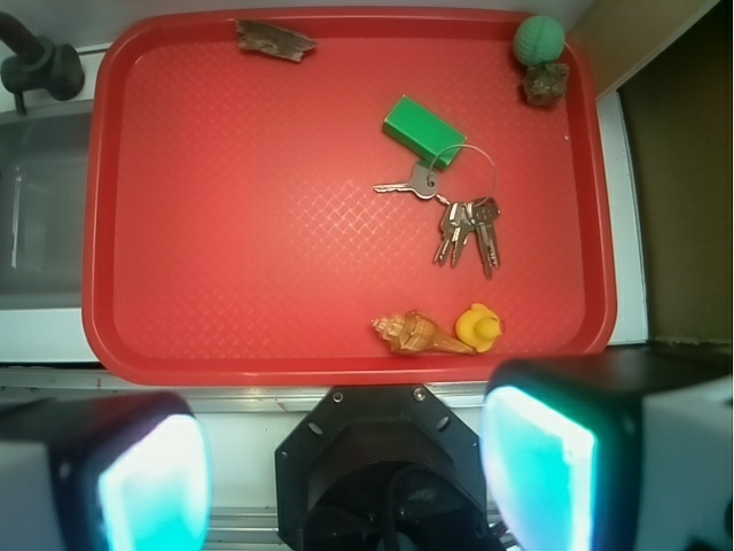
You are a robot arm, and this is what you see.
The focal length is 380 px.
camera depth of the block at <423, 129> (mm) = 296
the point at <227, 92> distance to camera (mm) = 309
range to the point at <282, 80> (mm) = 311
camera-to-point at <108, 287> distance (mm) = 288
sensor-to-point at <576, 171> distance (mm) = 307
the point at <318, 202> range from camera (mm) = 302
